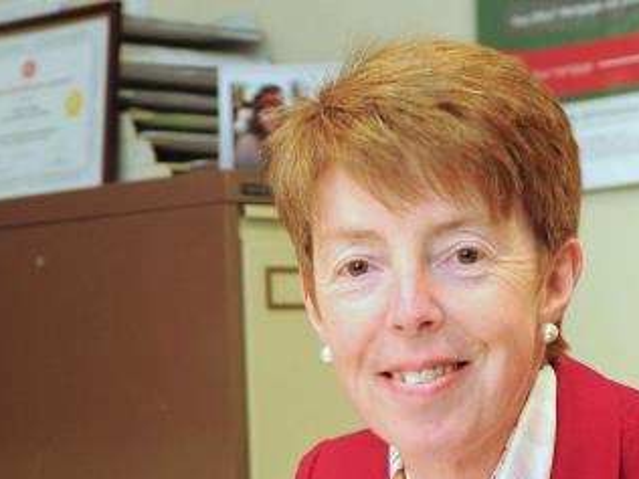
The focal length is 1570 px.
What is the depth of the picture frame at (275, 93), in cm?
235.9
